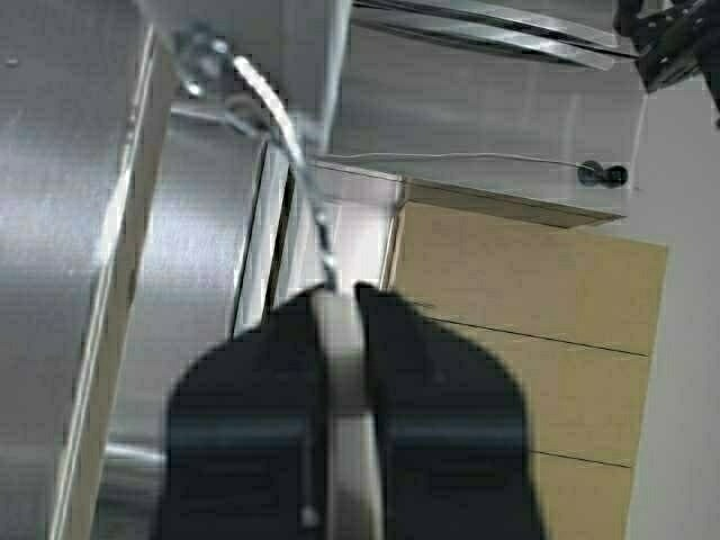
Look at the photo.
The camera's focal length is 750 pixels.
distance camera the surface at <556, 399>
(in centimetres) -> 244.0 cm.
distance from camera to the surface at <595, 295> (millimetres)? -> 2455 mm.
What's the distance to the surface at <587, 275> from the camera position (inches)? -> 96.5 in.
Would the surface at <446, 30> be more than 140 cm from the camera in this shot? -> Yes.
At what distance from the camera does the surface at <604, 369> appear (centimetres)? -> 245.9 cm.
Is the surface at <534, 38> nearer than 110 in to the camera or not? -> Yes.
